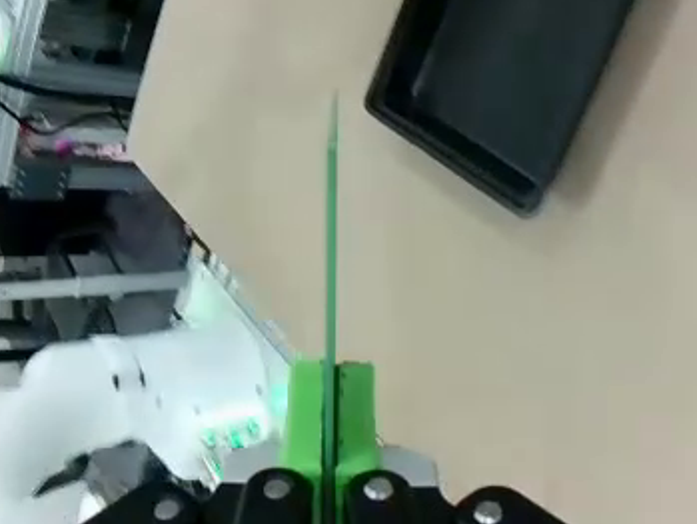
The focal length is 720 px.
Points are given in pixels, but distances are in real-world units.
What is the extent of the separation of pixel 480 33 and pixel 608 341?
0.191 metres

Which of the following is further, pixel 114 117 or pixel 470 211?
pixel 114 117

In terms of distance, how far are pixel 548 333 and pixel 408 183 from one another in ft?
0.441

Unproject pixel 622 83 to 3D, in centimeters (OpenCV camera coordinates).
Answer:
(14.3, -9.0, 34.4)

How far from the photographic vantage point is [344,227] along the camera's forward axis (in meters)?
0.496

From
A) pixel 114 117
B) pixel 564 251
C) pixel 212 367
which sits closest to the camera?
pixel 564 251

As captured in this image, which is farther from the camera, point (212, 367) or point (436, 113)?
point (212, 367)

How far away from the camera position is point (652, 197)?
336 mm

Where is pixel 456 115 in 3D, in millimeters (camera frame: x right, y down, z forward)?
(65, -87, 418)

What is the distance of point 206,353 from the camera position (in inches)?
30.10

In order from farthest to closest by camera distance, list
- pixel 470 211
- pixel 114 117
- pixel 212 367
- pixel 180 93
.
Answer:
1. pixel 114 117
2. pixel 212 367
3. pixel 180 93
4. pixel 470 211

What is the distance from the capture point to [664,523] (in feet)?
1.090

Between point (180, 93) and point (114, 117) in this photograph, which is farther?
point (114, 117)

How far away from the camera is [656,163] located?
33.3 cm

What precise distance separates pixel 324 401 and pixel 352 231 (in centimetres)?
36.0

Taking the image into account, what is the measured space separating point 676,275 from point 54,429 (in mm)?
559

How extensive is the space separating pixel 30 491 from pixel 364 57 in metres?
0.481

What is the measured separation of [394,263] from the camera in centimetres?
46.3

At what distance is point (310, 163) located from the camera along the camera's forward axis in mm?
518

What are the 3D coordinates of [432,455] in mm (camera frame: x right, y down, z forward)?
(54, 124, 445)

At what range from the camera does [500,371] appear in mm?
407

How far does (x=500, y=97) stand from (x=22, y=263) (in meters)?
2.530

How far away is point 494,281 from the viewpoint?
1.339 ft
